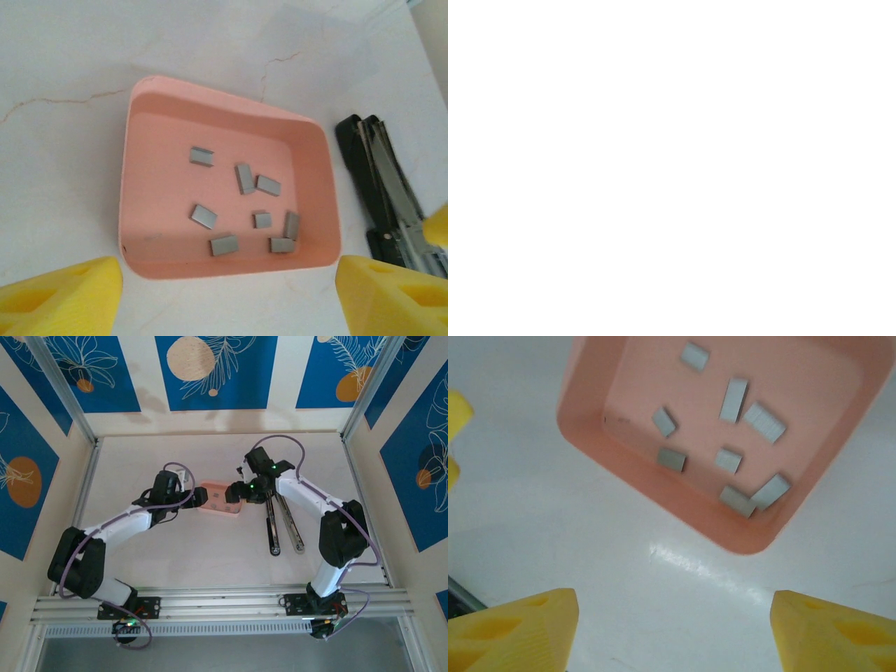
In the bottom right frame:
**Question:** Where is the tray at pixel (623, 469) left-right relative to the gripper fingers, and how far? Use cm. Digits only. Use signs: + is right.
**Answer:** -3.8

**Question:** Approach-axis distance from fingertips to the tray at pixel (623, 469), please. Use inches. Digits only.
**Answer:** 5.0

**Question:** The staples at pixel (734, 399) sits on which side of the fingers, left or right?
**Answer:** right

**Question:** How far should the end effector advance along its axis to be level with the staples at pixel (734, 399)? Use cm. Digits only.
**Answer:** 12.7

